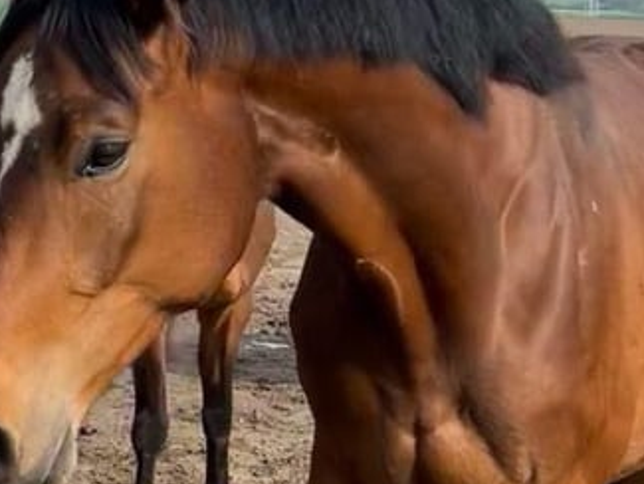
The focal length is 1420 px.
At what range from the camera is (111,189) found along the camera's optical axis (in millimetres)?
1734

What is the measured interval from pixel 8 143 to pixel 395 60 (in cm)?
60

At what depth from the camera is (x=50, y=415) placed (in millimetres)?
1635

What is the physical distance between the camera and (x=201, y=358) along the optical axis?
16.2 feet

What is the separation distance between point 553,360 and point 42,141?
91 centimetres

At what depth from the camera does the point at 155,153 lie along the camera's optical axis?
1.78 meters

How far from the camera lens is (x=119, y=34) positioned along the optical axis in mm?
1757

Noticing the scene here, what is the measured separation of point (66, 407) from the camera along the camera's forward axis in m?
1.67

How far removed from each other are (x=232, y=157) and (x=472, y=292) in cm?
46

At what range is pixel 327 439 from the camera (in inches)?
94.1

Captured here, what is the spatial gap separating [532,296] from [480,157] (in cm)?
23

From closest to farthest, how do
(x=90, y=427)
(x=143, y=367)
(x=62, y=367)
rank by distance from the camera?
(x=62, y=367) → (x=143, y=367) → (x=90, y=427)

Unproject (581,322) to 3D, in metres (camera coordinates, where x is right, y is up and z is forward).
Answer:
(0.41, -0.13, 2.25)

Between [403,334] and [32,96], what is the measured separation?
2.39 feet

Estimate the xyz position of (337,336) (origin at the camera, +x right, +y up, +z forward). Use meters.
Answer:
(0.03, -0.15, 2.30)

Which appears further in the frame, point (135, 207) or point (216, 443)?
point (216, 443)

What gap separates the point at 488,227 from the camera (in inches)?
83.7

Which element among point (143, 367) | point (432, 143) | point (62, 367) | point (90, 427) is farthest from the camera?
point (90, 427)

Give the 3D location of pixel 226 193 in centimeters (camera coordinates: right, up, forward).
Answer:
(-13, 6, 187)

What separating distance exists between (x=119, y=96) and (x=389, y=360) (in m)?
0.70

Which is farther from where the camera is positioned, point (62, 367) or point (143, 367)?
point (143, 367)

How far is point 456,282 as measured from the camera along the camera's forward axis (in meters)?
2.12

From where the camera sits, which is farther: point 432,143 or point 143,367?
point 143,367
